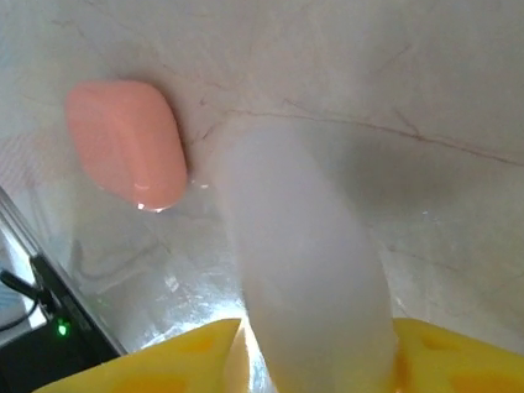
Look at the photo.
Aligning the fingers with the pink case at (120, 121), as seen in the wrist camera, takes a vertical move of 1.5 cm up.
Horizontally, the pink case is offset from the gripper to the left.
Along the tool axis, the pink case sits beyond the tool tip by 7.8 cm.
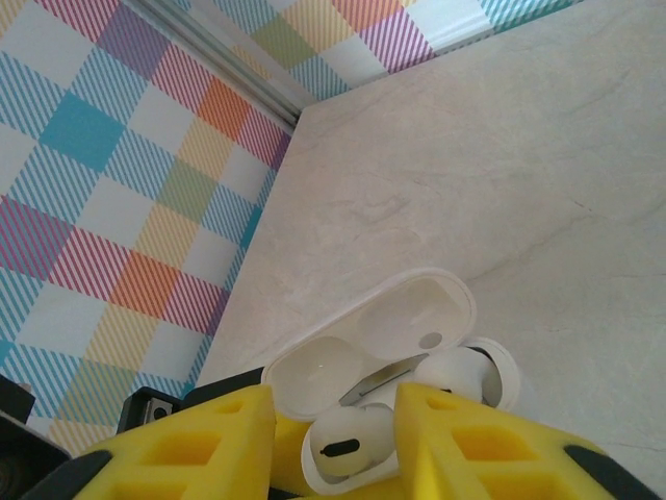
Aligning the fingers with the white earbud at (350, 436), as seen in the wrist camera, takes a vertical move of 0.7 cm down.
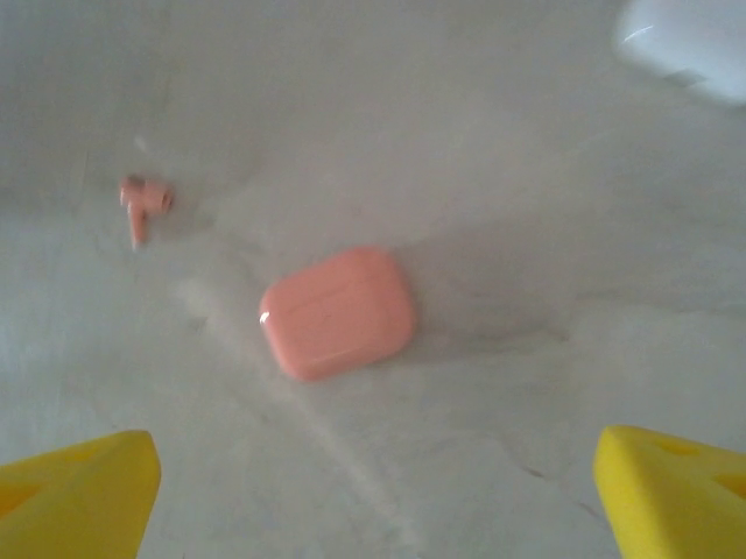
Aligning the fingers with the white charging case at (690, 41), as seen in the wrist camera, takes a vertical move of 7.7 cm up.
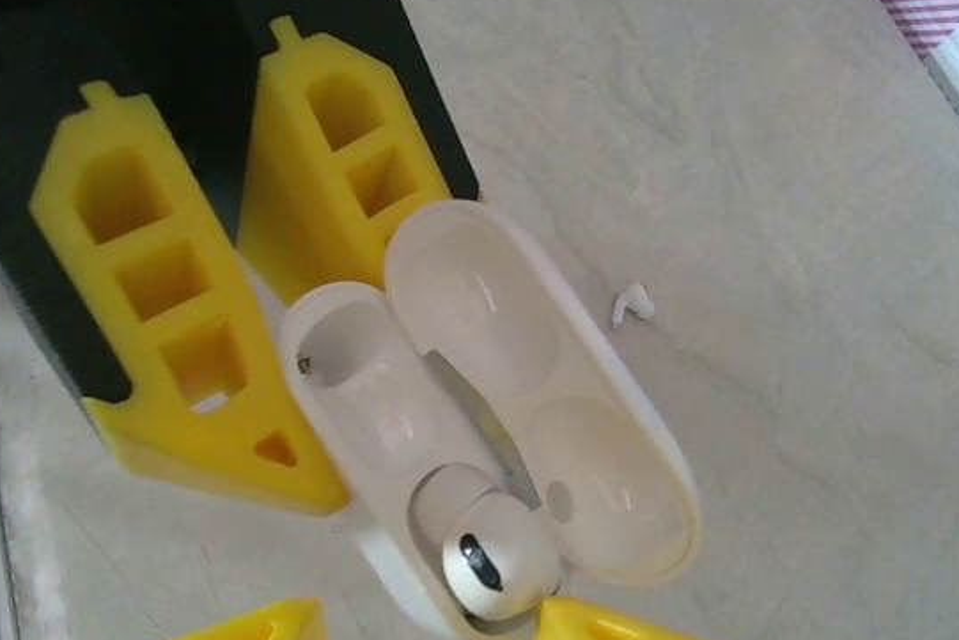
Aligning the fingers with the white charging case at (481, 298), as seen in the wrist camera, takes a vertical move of 3.8 cm up.
